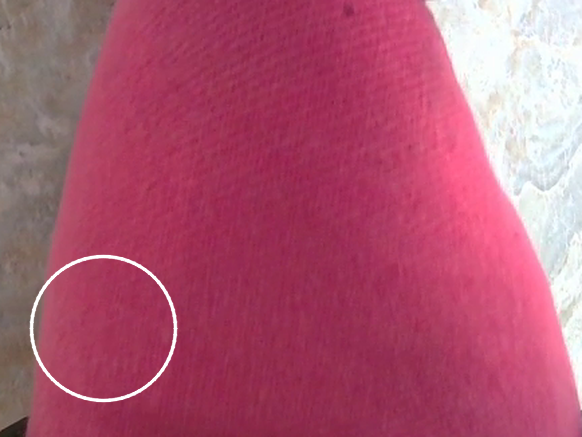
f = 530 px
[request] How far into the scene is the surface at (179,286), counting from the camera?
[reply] ~2.5 inches
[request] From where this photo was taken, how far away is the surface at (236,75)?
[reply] ~2.6 inches
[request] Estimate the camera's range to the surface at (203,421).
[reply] ~2.4 inches
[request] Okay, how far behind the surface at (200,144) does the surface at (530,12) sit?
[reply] ~10.9 inches
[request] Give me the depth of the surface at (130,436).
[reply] ~2.5 inches
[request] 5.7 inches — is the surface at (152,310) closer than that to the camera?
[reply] yes
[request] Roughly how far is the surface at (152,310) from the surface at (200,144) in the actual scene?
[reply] ~0.8 inches
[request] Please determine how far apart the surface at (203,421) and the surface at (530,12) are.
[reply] ~14.1 inches
